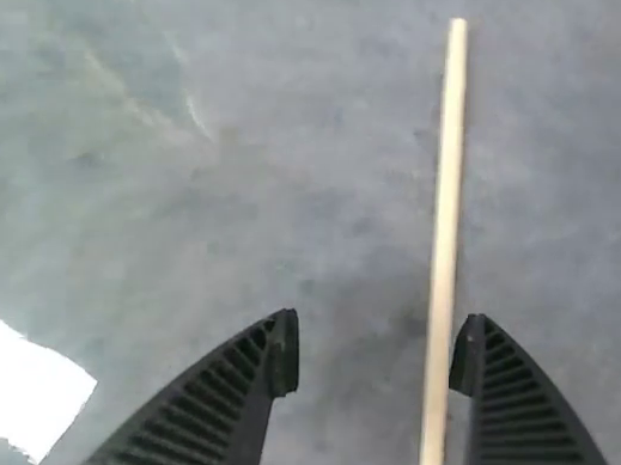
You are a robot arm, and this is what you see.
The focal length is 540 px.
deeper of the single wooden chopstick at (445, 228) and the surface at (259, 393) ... The single wooden chopstick at (445, 228)
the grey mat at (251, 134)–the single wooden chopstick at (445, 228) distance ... 6.2 cm
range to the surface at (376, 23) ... 16.0 cm
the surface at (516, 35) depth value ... 16.2 cm
